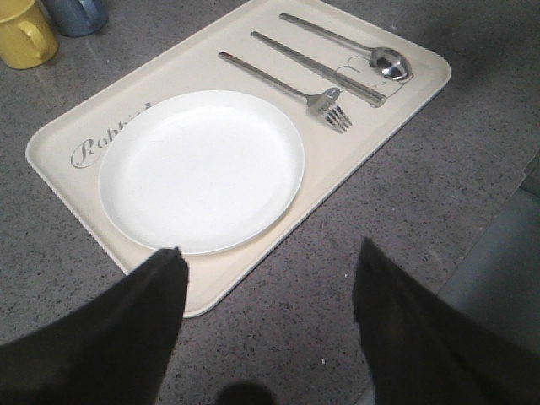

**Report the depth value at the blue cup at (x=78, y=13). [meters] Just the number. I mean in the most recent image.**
0.504

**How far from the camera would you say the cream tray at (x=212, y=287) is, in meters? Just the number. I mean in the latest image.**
0.320

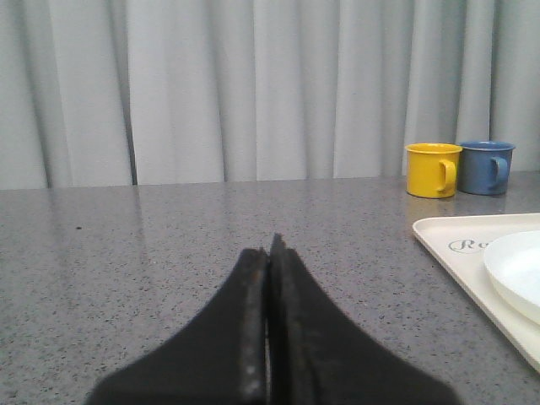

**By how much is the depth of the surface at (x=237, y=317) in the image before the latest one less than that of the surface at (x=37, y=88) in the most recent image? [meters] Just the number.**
0.384

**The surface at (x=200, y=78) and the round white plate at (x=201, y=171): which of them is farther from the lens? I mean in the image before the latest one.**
surface at (x=200, y=78)

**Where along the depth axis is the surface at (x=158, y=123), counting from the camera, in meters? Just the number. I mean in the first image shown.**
0.415

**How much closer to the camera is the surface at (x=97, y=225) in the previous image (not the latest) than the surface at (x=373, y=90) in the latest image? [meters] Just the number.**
0.332

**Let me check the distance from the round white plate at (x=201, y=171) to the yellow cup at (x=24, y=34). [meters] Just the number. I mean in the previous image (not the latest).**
0.270

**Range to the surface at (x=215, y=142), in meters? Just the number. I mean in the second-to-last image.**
0.403

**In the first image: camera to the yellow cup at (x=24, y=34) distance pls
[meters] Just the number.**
0.462

